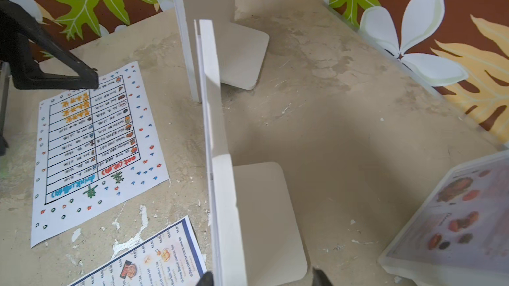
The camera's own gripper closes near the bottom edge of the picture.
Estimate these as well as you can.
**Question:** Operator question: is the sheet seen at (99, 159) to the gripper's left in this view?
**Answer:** yes

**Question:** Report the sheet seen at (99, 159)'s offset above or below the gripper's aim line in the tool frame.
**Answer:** down: 83 millimeters

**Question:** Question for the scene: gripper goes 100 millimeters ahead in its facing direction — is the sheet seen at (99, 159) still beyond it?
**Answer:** yes

